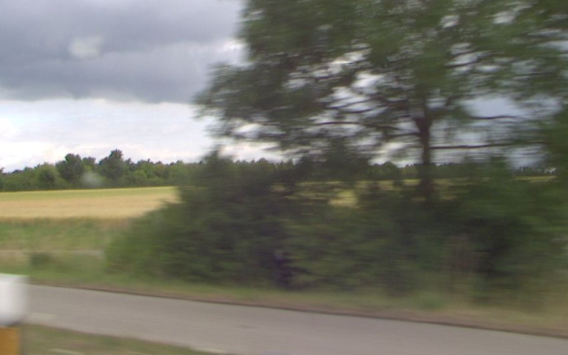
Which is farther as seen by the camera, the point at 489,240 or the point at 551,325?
the point at 489,240

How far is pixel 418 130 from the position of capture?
11614 millimetres

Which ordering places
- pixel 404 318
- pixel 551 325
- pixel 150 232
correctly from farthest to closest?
pixel 150 232, pixel 404 318, pixel 551 325

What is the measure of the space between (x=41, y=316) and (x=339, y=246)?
4.21 metres

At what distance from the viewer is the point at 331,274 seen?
1016 centimetres

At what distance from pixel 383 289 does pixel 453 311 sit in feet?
6.29

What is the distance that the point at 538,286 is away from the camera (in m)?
9.08

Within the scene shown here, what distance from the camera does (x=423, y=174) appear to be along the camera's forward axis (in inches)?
430

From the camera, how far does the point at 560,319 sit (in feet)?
26.0

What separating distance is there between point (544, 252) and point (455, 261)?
1858mm

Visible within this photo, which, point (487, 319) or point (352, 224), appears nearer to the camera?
point (487, 319)

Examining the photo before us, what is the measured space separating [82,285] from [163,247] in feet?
6.25

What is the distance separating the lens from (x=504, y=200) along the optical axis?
9.23 metres

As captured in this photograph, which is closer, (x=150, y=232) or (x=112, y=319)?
(x=112, y=319)

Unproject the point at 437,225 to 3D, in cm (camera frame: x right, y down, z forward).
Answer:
(231, 70, 1070)

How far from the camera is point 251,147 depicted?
12.4 metres

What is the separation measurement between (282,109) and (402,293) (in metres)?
3.05

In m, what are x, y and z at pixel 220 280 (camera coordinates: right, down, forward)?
(-1.04, 1.63, 11.52)

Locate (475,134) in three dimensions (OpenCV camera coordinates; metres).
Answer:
(2.63, -0.57, 9.79)

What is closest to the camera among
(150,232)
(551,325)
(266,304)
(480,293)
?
(551,325)

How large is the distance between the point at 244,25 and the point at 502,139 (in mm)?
4976

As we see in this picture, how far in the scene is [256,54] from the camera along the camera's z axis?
9.06 meters

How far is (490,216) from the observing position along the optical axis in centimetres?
905
